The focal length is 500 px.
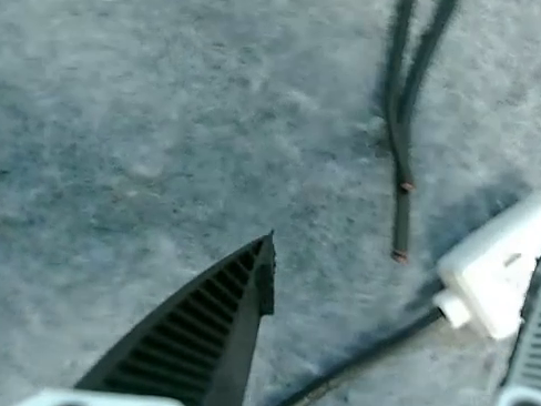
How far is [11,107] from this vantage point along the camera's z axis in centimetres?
25.3

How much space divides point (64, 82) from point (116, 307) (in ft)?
0.372

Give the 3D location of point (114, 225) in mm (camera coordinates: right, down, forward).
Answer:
(-70, 10, 233)

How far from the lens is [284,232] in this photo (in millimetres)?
218

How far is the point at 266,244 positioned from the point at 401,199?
9.4 cm

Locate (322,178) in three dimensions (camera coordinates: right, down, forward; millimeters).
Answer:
(23, -11, 220)

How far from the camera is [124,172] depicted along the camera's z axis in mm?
238

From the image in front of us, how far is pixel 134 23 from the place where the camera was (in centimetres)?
25.4

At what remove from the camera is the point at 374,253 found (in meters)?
0.209

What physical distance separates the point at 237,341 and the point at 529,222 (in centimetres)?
13.2

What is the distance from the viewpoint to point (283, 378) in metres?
0.205

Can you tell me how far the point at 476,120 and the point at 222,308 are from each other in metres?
0.155

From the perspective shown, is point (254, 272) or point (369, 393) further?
point (369, 393)

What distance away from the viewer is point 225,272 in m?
0.120

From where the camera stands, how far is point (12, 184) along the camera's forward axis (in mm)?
248

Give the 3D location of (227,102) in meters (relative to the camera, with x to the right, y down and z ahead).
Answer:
(-0.020, -0.047, 0.235)

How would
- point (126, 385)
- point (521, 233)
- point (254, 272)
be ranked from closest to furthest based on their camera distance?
point (126, 385)
point (254, 272)
point (521, 233)

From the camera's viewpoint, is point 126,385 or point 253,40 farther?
point 253,40

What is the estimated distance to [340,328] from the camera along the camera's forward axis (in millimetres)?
205

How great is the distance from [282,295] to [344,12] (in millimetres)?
135

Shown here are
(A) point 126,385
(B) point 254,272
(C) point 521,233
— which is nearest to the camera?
(A) point 126,385

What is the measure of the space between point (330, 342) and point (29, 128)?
17.5 centimetres
